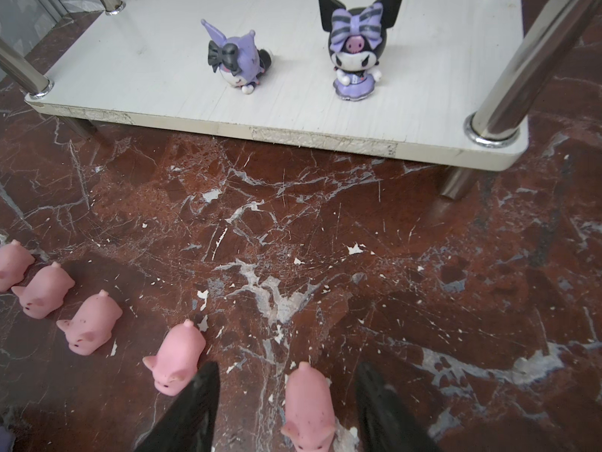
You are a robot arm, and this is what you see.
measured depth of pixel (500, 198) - 22.6 centimeters
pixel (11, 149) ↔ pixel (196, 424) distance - 52.6 centimeters
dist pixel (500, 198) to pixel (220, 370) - 26.4 centimeters
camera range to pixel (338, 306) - 20.4 centimeters
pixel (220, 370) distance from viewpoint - 19.4 centimeters
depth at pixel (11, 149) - 35.6 centimeters
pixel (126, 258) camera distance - 24.8 centimeters
